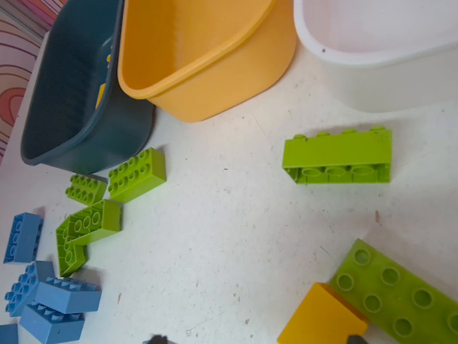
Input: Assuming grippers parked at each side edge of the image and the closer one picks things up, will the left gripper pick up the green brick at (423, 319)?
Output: No
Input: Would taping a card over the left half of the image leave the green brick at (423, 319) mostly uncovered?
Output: Yes
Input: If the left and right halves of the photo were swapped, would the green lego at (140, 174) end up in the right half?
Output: Yes
